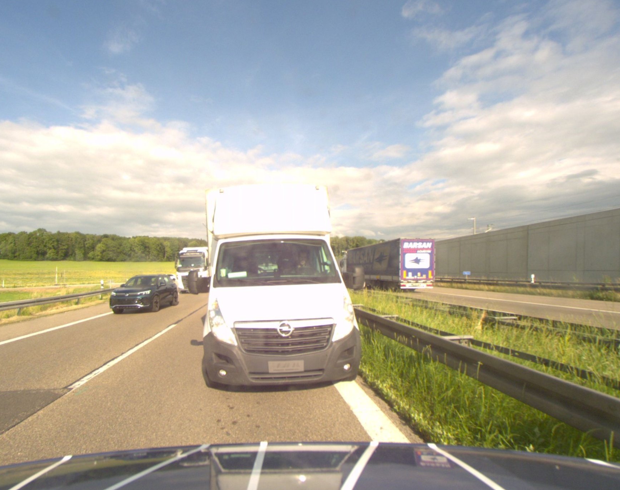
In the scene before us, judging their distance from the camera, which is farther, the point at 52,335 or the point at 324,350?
the point at 52,335

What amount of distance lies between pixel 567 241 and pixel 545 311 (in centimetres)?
1877

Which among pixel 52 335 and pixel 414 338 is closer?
pixel 414 338

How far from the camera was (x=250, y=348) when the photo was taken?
11.6 feet

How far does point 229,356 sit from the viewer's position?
3317mm

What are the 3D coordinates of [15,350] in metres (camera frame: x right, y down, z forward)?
(-7.20, 2.51, 6.81)

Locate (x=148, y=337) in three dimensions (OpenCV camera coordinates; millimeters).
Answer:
(-4359, 2460, 8024)

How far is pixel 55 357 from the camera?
610 cm

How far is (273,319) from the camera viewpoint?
3677 millimetres

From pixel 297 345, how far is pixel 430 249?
2044 centimetres

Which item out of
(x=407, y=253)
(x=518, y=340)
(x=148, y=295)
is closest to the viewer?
(x=518, y=340)

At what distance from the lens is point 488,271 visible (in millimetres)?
38317

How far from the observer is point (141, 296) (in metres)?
12.3

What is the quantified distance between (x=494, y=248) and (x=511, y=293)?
1298 cm

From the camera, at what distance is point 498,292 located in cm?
2667

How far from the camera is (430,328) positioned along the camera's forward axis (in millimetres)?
6798

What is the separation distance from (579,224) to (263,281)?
31822mm

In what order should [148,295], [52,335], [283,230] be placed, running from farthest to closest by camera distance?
[148,295]
[52,335]
[283,230]

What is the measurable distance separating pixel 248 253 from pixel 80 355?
4.72 m

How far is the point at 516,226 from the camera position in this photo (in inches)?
1377

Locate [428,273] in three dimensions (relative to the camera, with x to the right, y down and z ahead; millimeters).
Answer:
(7317, 1882, 22216)

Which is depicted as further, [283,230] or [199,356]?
[283,230]

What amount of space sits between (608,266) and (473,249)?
14.8 meters
